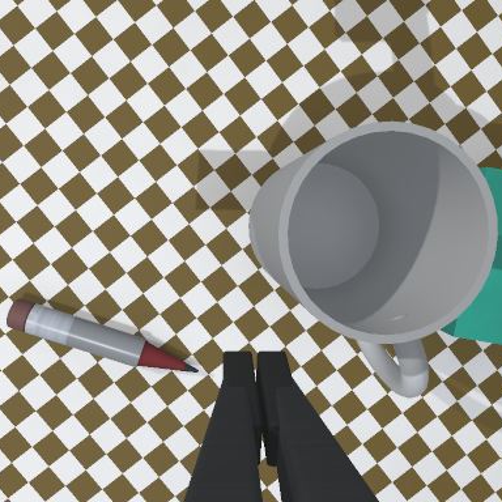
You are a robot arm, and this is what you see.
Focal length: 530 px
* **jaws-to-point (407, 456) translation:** 9.8 centimeters right; 14.7 centimeters down; 13.6 centimeters forward
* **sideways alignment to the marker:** 6.9 centimeters left
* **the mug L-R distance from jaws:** 7.9 centimeters right
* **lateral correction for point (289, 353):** 3.3 centimeters right
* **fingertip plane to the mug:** 16.3 centimeters
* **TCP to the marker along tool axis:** 14.0 centimeters
